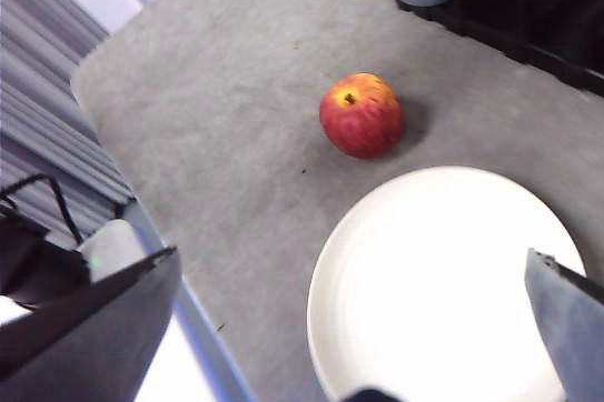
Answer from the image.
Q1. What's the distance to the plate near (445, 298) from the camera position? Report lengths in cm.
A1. It's 37.5 centimetres away.

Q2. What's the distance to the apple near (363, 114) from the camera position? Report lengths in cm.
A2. It's 42.3 centimetres away.

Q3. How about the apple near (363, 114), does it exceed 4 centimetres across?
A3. yes

